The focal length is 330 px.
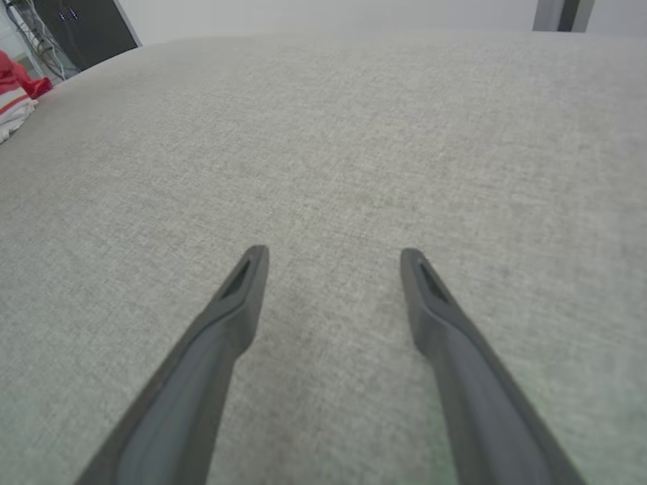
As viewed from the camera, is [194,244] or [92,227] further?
[92,227]

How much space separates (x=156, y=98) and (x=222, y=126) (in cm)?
11.2

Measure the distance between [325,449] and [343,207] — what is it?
0.282 ft

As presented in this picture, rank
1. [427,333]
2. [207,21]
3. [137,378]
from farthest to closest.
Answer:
[207,21], [137,378], [427,333]

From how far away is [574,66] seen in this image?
0.583 ft

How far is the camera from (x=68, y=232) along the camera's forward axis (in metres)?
0.171

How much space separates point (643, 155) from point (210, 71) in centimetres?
30.9

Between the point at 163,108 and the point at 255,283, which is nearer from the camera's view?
the point at 255,283

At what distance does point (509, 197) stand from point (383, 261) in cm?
5.5

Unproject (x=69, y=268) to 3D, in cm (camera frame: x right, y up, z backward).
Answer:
(-11.6, -1.2, -15.3)

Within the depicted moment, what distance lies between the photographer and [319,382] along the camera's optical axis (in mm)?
94

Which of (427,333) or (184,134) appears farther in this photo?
(184,134)

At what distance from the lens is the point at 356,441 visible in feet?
0.271

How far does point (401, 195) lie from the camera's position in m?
0.133

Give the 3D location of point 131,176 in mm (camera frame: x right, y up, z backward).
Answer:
(-111, 38, -193)

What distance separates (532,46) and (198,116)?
229 mm

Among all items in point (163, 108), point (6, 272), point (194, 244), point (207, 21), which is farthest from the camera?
point (207, 21)

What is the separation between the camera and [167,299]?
0.415 feet

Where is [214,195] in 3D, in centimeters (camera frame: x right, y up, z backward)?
(-5.3, 2.3, -16.1)

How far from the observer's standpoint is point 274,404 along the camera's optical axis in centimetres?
9.3

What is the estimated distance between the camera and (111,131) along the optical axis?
0.804ft

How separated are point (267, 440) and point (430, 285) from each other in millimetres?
60

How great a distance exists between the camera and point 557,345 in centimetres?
8.4
